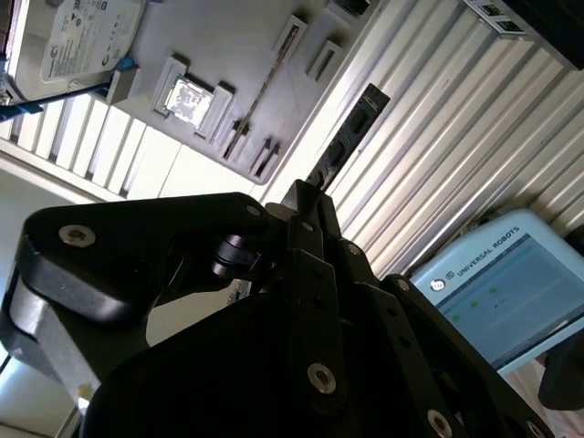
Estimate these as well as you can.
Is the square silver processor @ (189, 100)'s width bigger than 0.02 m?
yes
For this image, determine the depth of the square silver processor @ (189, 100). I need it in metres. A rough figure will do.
about 0.34 m
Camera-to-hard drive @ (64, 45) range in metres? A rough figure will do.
about 0.23 m
